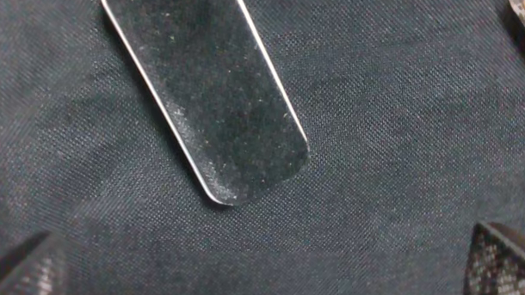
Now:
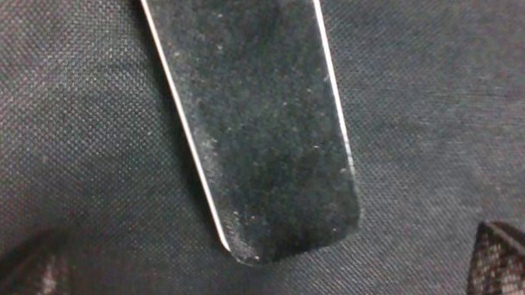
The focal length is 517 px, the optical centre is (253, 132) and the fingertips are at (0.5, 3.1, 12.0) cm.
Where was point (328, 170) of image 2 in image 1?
[274, 117]
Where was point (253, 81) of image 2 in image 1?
[202, 58]
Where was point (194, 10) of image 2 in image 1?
[148, 14]
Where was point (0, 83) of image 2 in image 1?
[18, 101]
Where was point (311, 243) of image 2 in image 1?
[275, 178]
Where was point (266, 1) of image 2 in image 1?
out of view
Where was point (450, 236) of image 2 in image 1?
[391, 163]
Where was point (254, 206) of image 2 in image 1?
[224, 156]
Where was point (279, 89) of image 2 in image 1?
[222, 61]
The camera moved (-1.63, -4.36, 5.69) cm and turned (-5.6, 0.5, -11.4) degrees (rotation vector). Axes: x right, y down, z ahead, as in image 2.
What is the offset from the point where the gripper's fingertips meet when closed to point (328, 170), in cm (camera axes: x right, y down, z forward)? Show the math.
Same point in image 1: (274, 117)
Lens distortion: small
Corrected for the turn = (274, 117) rotated by (5.6, -0.5, 11.4) degrees = (277, 71)
Parallax in y = 71 - 170 = -99 px
Pixels from centre = 71 - 132 = -61 px
Depth = (focal length * move down - pixels from centre * move ahead) / parallax = (517 * (-4.36) - (-61) * 5.69) / (-99) = (-2254.12 - (-347.09)) / (-99) = -1907.03 / (-99) = 19.3 cm
Right of the camera = (x - centre x) * depth / focal length = (328 - 253) * 19.3 / 517 = 2.8 cm
Down from the camera = (y - centre y) * depth / focal length = (170 - 132) * 19.3 / 517 = 1.4 cm
From the fingertips = (right, down, depth) - fingertips = (2.8, 1.4, 19.3) - (0.5, 3.1, 12.0) = (2.3, -1.7, 7.3) cm
Between the fingers? no
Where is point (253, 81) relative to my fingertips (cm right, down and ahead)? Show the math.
Same point in image 1: (202, 58)
Lens distortion: small
Corrected for the turn = (202, 58) rotated by (5.6, -0.5, 11.4) degrees = (217, -4)
Parallax in y = -4 - 81 = -85 px
Pixels from centre = -4 - 132 = -136 px
Depth = (focal length * move down - pixels from centre * move ahead) / parallax = (517 * (-4.36) - (-136) * 5.69) / (-85) = (-2254.12 - (-773.84)) / (-85) = -1480.28 / (-85) = 17.4 cm
Right of the camera = (x - centre x) * depth / focal length = (253 - 253) * 17.4 / 517 = 0.0 cm
Down from the camera = (y - centre y) * depth / focal length = (81 - 132) * 17.4 / 517 = -1.7 cm
From the fingertips = (right, down, depth) - fingertips = (0.0, -1.7, 17.4) - (0.5, 3.1, 12.0) = (-0.5, -4.8, 5.4) cm
Between the fingers? no
